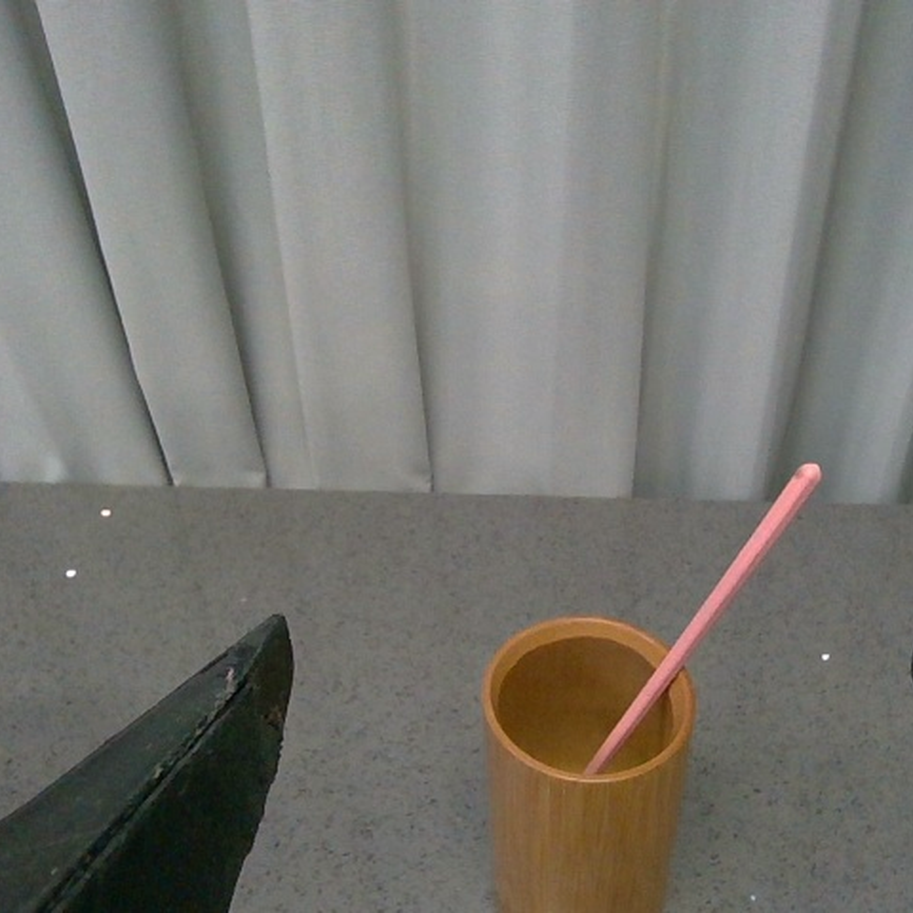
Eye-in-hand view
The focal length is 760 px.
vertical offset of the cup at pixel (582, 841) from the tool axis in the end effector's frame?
18.7 centimetres down
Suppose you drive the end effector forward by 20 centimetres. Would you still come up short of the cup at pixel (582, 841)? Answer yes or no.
no
